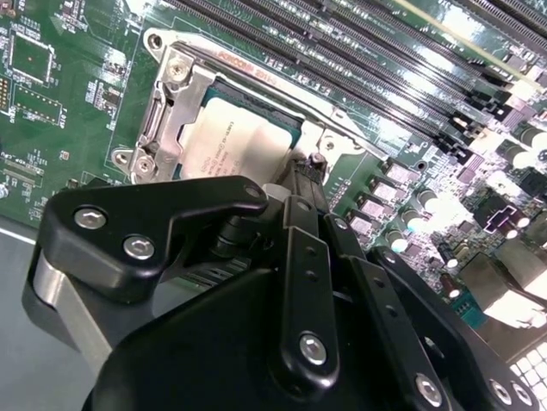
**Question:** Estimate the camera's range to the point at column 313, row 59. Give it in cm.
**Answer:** 13.3cm

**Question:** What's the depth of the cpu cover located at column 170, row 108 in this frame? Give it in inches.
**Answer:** 5.5in

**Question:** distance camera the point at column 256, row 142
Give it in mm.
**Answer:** 145mm

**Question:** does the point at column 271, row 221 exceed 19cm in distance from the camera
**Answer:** nope

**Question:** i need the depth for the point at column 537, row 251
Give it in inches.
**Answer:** 6.3in

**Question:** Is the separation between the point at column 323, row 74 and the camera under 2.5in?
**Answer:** nope

